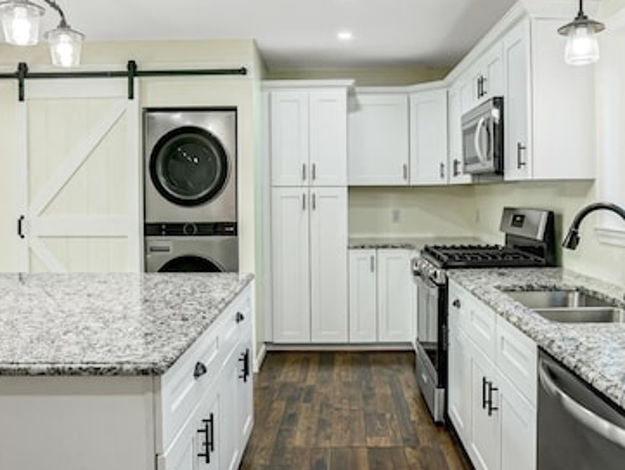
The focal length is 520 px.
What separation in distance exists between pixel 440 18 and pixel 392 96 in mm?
1185

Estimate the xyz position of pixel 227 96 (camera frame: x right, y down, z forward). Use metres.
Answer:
(-0.62, -1.04, 3.87)

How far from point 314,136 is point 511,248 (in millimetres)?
1831

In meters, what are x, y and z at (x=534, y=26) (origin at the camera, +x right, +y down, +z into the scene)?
(1.07, -1.00, 2.36)

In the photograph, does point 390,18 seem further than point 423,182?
No

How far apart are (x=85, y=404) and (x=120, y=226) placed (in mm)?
2862

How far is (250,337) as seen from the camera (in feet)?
9.03

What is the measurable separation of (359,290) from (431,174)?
1.18 m

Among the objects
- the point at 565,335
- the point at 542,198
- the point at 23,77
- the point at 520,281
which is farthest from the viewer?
the point at 23,77

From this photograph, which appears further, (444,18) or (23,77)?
(23,77)

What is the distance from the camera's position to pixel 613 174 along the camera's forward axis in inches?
91.7

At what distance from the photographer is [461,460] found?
2.61 meters

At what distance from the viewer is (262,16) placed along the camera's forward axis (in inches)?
132

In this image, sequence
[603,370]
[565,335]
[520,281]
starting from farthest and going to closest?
[520,281], [565,335], [603,370]

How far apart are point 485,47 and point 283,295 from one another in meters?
2.48

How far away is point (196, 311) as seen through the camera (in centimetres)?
190

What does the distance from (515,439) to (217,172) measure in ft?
9.13

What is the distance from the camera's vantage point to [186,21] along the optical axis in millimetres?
3481

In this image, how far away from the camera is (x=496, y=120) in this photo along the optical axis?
2.76 metres

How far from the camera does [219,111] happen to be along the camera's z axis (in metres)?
3.87

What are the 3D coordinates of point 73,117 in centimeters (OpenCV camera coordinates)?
(-181, -91, 405)

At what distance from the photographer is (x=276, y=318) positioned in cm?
439

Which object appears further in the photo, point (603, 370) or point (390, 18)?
point (390, 18)
